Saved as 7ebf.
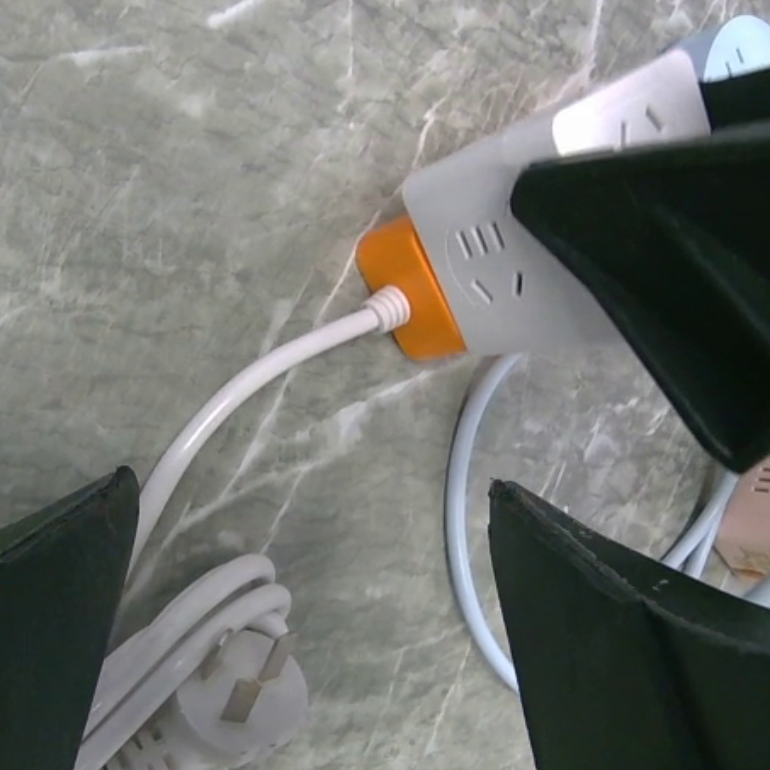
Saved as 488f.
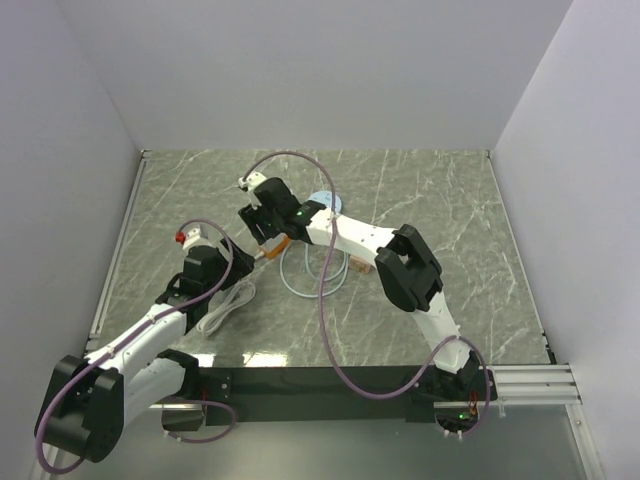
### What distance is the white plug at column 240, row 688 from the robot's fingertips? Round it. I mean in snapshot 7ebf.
6 centimetres

